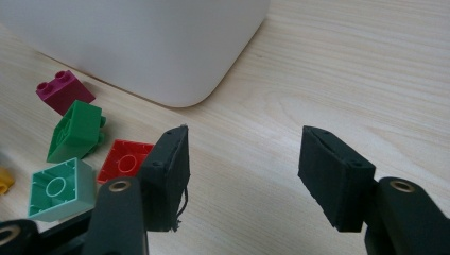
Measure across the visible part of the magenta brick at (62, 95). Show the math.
Physical span ≈ 3.1 cm
Edges: (51, 106), (78, 80)
Span in the image = sqrt((78 - 51)^2 + (106 - 80)^2) = 37 px
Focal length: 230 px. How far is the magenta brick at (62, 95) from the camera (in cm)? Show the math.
Distance from the camera = focal length * physical span / span in the image = 230 * 3.1 / 37 = 19.3 cm
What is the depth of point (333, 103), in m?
0.189
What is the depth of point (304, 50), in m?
0.223
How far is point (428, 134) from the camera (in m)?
0.167
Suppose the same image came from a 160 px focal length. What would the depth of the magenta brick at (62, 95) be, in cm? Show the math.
Distance from the camera = focal length * physical span / span in the image = 160 * 3.1 / 37 = 13.4 cm
